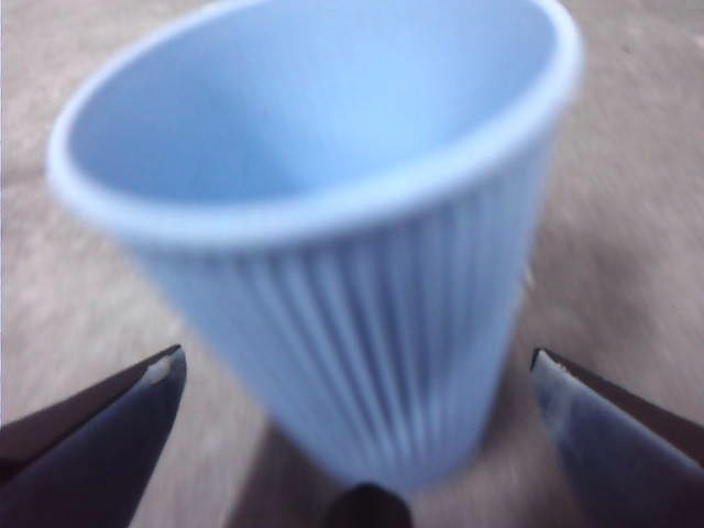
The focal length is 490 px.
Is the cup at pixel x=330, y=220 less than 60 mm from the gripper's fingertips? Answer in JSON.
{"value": false}

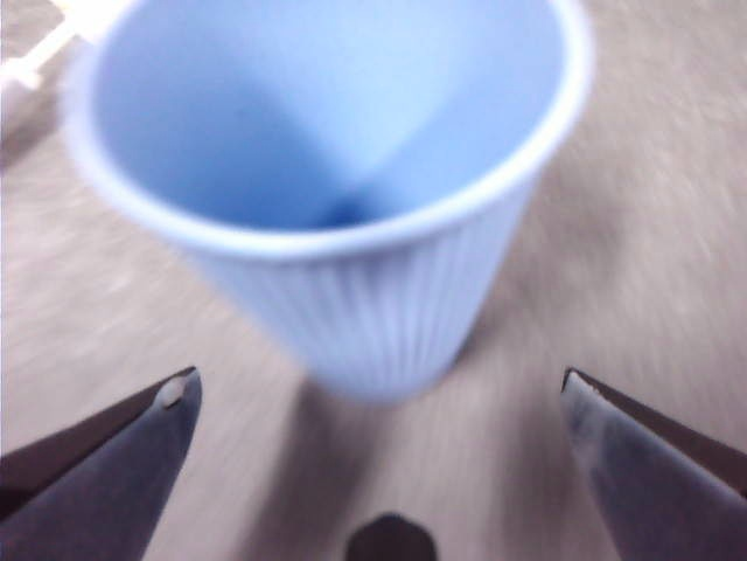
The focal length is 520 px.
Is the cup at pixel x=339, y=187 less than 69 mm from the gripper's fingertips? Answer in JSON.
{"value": true}

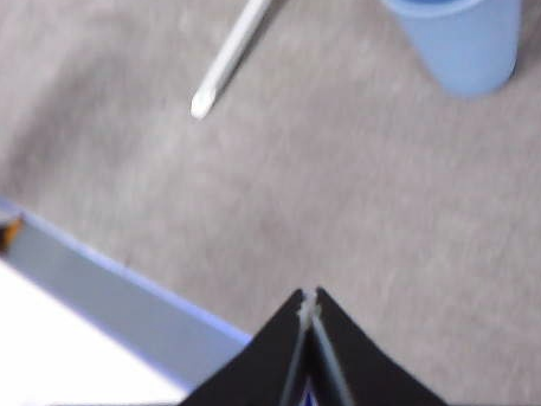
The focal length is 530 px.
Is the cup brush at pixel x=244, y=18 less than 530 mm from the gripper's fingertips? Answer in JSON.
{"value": true}

